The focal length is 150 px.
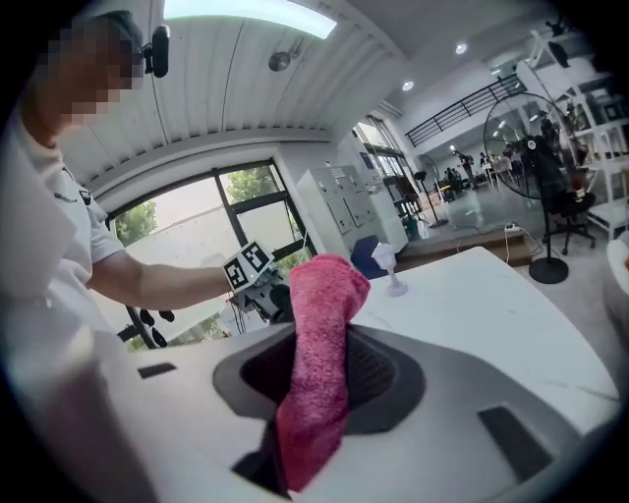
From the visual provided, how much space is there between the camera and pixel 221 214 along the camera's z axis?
1.776 m

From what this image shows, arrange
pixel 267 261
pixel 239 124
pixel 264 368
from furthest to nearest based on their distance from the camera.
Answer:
pixel 239 124, pixel 267 261, pixel 264 368

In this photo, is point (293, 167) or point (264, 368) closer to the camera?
point (264, 368)

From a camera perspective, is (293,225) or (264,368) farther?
(293,225)

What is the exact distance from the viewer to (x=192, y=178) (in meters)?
1.594

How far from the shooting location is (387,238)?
216.6cm

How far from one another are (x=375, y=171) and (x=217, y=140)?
10.597 ft

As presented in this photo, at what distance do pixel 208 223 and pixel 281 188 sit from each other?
1204 millimetres

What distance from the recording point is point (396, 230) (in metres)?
2.284

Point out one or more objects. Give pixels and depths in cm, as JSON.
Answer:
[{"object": "pink cloth", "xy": [319, 334], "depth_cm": 7.7}]

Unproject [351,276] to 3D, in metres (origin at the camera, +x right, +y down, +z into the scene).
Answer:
(0.022, 0.019, 0.102)

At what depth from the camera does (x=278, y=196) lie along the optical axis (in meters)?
2.166

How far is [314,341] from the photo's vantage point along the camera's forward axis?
75mm

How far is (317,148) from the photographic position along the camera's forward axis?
2411 mm

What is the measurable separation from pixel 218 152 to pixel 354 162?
8.243 feet

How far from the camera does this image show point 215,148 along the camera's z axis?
4.973 ft

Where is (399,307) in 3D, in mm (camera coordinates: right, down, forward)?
(242, 181, 405)

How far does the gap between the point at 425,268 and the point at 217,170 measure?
102.44 inches
